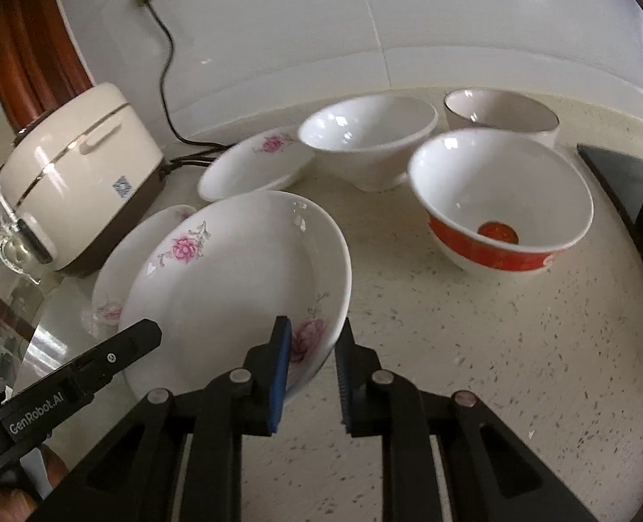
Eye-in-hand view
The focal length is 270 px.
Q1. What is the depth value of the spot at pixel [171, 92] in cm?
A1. 33.0 cm

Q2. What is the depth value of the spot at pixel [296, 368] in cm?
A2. 10.2 cm

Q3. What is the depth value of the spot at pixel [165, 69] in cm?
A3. 29.0 cm

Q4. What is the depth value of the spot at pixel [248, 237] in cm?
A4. 16.4 cm

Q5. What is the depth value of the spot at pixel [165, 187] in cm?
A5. 37.6 cm

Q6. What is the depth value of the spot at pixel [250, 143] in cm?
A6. 30.7 cm

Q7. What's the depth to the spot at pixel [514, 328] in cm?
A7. 11.3 cm

